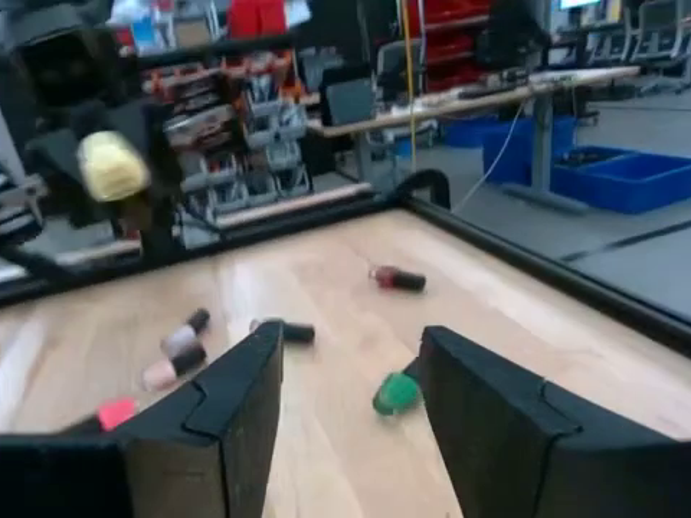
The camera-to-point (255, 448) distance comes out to 7.6 centimeters.
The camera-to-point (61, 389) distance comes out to 39.7 centimeters.
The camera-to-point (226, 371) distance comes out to 7.6 centimeters.
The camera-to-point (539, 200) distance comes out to 323.8 centimeters.
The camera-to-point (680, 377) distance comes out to 32.7 centimeters.
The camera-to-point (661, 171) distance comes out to 297.8 centimeters.
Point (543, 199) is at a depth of 318.1 centimeters.
